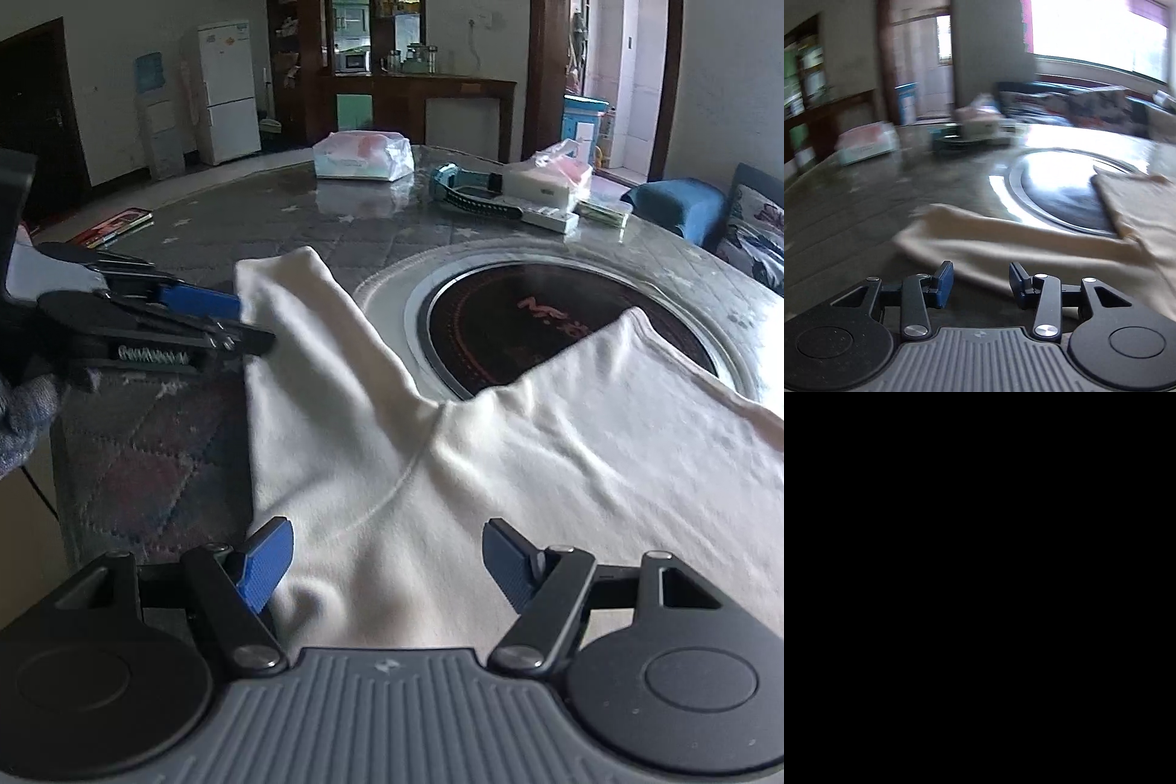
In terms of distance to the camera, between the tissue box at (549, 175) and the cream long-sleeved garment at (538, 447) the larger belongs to the tissue box.
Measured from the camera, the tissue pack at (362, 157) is 557 millimetres away.
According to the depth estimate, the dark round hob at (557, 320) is 321 millimetres from the camera.
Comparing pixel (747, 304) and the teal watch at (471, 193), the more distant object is the teal watch at (471, 193).
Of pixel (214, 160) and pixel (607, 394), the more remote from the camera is pixel (214, 160).
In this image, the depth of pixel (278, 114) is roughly 3816 millimetres.
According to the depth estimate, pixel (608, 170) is 3407 millimetres from the camera.
